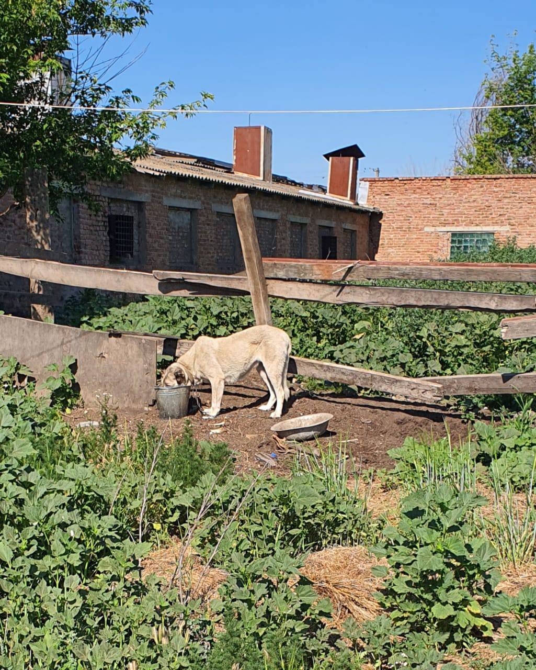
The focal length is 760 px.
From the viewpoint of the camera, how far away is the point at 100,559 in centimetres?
334

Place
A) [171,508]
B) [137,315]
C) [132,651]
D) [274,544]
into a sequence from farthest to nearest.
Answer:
1. [137,315]
2. [171,508]
3. [274,544]
4. [132,651]

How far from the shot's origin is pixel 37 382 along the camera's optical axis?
8.80 meters

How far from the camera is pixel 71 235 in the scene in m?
15.6

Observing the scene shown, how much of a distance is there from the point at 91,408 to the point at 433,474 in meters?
4.47

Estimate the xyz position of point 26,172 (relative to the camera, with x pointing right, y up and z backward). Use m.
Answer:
(-3.37, 2.27, -10.55)

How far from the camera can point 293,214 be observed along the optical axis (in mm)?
25828

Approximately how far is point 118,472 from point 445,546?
2.52m

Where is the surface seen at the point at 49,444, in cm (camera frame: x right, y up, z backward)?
(-157, -78, -543)

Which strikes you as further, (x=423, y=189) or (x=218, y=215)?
(x=423, y=189)

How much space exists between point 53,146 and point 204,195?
10222mm

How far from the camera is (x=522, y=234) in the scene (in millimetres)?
29797

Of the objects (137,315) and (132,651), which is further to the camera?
(137,315)

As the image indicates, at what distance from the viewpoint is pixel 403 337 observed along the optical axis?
332 inches

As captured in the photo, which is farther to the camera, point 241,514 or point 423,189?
point 423,189

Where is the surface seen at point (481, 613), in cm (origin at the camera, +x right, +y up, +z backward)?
(92, -120, -326)

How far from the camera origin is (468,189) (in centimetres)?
3025

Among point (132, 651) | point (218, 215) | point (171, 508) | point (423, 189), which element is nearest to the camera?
point (132, 651)

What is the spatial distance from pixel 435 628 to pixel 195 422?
4.73 metres

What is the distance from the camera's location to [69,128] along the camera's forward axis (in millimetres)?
10609

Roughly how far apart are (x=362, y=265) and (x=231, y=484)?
359 centimetres

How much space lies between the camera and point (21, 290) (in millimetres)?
13945

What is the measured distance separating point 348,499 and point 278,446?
202 centimetres
